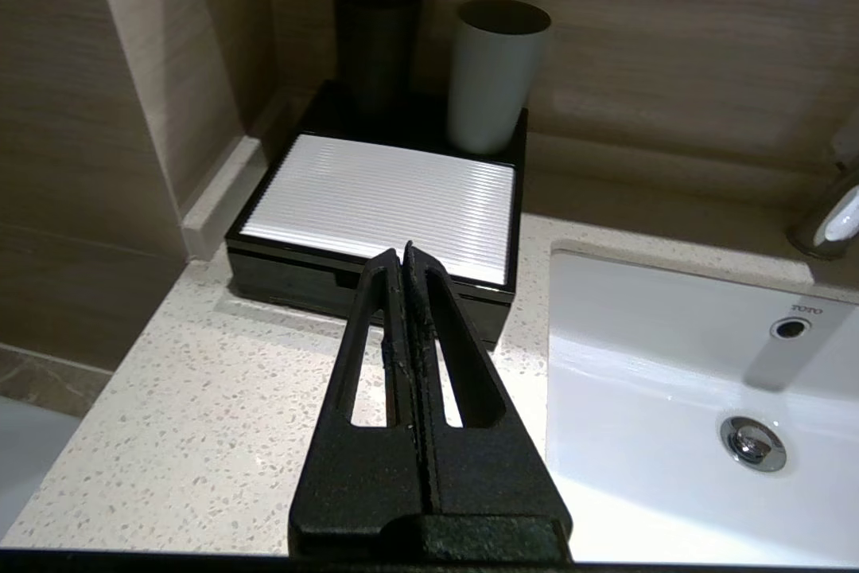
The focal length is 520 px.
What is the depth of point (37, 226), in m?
0.485
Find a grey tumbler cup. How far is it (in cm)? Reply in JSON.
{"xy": [483, 86], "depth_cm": 41.7}
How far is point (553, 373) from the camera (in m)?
0.544
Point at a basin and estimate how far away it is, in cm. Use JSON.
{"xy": [696, 359], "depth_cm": 54.1}
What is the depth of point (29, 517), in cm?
31.5
